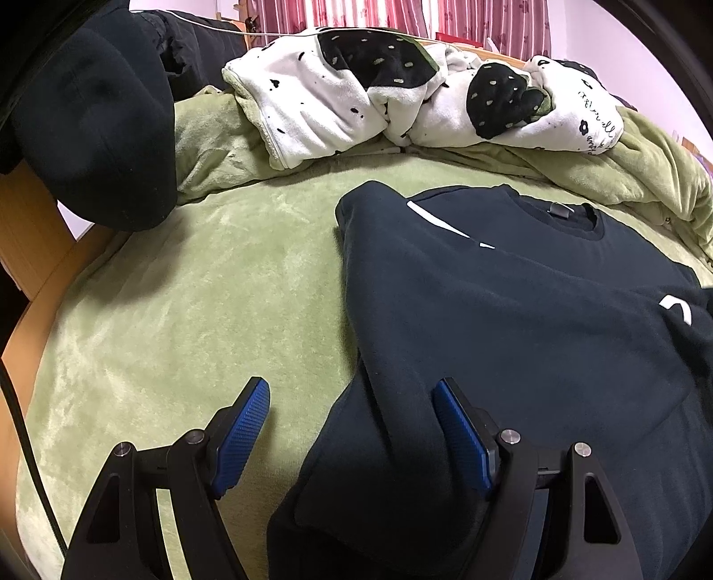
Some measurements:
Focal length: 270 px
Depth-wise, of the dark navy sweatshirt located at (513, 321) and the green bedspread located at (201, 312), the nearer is the dark navy sweatshirt.
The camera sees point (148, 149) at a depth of 0.144 m.
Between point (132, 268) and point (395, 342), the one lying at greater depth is point (132, 268).
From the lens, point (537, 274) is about 0.166 m away.
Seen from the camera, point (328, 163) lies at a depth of 0.382 m.
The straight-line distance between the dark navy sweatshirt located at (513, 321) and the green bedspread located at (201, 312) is 0.227 m.
